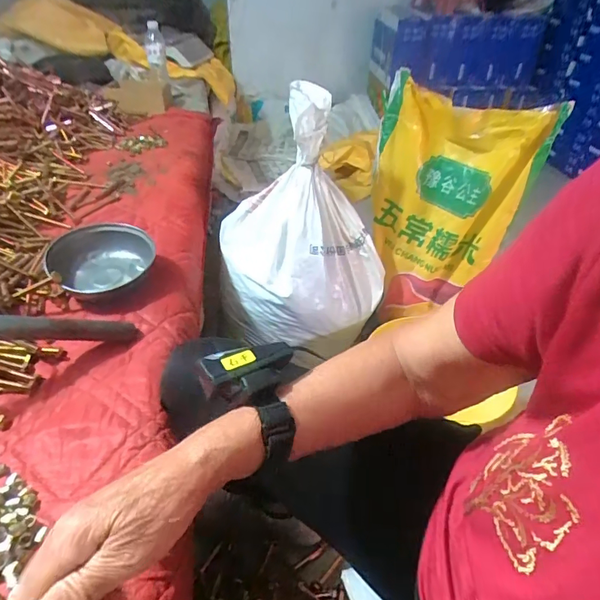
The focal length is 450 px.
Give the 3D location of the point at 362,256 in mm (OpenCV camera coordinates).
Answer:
(121, -84, 860)

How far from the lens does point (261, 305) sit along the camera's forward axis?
808mm

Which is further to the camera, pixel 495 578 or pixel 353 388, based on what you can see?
pixel 353 388

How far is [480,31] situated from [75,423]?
2.581 metres

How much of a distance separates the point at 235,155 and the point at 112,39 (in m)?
0.678

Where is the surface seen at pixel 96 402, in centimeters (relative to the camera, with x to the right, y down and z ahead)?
(-21.3, 10.8, 46.9)

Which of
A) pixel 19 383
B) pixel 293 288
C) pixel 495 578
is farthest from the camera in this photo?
pixel 293 288

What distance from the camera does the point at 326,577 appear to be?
693 millimetres

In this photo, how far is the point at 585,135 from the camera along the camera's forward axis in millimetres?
2035

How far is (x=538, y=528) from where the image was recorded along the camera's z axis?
255 millimetres

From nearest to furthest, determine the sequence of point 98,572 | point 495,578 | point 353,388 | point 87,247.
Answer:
point 98,572 → point 495,578 → point 353,388 → point 87,247

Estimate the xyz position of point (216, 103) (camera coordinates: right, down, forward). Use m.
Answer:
(-0.354, -0.836, 1.907)

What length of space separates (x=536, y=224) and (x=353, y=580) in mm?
395

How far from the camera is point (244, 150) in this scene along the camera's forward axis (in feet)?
7.316

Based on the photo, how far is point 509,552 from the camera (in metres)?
0.273

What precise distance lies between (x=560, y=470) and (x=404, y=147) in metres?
0.749

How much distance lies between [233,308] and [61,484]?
495mm

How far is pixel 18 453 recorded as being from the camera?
42.6 centimetres

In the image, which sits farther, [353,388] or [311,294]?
[311,294]

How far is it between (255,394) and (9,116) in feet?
3.336

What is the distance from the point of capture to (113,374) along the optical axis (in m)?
0.499

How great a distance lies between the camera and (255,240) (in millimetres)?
868
